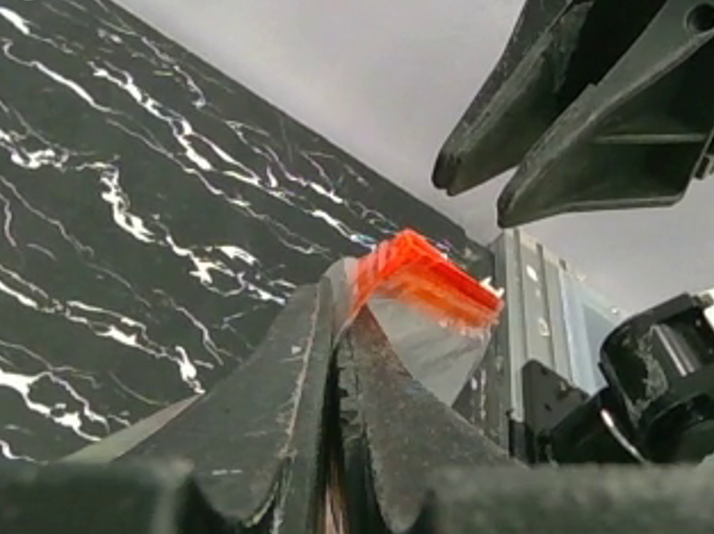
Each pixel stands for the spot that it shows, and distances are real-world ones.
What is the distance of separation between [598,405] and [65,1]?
1.595 feet

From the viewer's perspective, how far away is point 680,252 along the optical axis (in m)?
0.855

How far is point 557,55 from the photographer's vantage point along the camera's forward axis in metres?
0.273

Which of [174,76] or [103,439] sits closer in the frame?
[103,439]

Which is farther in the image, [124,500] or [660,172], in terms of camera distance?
[660,172]

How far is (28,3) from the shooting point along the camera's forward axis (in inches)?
24.91

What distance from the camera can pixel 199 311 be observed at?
1.711 ft

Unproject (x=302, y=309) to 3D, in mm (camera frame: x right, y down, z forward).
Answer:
(-8, 6, 135)

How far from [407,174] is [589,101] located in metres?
0.563

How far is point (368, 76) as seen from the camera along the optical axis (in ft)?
2.566

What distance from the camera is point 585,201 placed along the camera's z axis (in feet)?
0.885

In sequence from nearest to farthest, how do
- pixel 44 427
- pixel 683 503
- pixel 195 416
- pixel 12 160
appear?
pixel 683 503 < pixel 195 416 < pixel 44 427 < pixel 12 160

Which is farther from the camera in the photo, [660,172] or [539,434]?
[539,434]

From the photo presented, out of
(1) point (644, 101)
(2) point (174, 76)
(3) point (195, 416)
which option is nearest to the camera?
(3) point (195, 416)

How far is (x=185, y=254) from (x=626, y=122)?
34.1cm

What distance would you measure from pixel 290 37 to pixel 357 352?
69.2 centimetres

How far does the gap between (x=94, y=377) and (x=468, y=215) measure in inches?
18.29

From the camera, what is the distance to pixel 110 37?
669 millimetres

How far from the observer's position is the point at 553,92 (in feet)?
0.930

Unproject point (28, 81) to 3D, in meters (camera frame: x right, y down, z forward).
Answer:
(-0.214, -0.121, 0.570)

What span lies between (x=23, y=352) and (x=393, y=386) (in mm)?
362

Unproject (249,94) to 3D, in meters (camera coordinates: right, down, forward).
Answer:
(-0.090, -0.144, 0.740)

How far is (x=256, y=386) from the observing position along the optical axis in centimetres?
10.2
